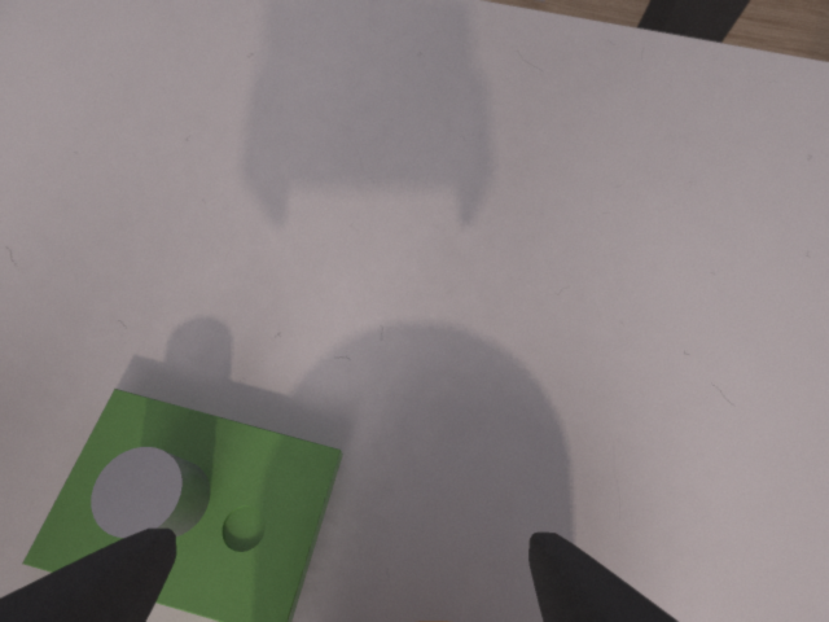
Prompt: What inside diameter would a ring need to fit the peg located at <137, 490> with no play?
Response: 3 centimetres

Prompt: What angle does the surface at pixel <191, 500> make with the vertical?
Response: 0°

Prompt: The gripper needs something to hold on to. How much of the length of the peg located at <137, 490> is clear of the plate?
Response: 3 centimetres

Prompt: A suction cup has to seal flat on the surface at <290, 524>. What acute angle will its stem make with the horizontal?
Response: 90°

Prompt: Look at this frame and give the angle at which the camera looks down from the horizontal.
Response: 65°

